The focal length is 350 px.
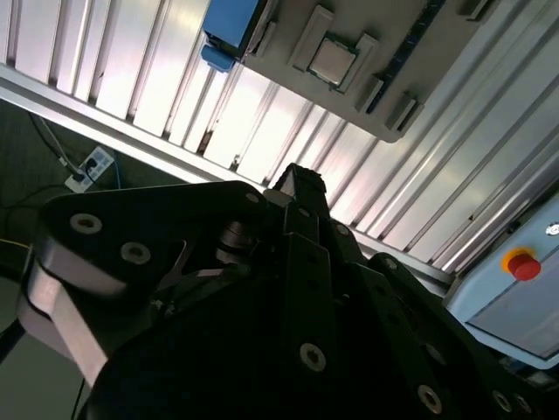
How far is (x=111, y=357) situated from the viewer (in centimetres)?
5.7

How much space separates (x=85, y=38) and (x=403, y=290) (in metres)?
0.363

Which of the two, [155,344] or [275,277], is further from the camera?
[275,277]

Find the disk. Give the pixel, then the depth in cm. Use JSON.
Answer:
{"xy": [229, 25], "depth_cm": 17.3}

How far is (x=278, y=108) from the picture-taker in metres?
0.354

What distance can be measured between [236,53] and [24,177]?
4.986ft

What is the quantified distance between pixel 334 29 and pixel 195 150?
0.186 meters

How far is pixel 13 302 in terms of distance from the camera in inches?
59.49

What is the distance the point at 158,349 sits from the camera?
2.38 inches

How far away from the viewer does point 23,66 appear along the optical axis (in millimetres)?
339

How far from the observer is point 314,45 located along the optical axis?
309mm

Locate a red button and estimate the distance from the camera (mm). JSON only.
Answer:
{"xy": [521, 262], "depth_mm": 377}

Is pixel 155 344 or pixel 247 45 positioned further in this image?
pixel 247 45

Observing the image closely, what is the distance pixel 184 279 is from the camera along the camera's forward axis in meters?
0.097

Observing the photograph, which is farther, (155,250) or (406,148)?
(406,148)

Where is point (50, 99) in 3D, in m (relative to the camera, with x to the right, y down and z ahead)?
(-0.235, -0.113, 0.354)

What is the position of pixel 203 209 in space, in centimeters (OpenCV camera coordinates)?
(-2.1, 0.0, 9.6)

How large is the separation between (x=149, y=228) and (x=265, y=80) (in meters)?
0.291

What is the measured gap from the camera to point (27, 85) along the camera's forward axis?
0.346 m
